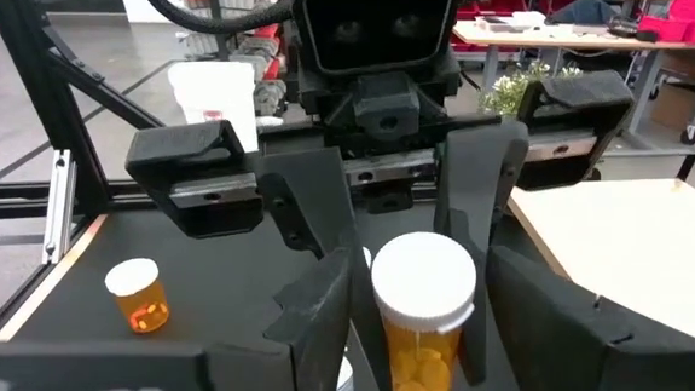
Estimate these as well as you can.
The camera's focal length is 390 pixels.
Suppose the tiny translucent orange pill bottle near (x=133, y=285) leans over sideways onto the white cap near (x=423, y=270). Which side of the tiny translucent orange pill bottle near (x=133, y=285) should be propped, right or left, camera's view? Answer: right
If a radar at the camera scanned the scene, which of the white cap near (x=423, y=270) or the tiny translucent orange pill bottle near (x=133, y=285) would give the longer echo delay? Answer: the tiny translucent orange pill bottle
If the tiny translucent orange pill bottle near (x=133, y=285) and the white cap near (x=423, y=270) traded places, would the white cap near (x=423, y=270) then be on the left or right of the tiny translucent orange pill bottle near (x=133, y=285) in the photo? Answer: left
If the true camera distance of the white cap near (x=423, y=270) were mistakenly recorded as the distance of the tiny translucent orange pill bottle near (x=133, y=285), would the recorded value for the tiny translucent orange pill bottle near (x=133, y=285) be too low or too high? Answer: too low
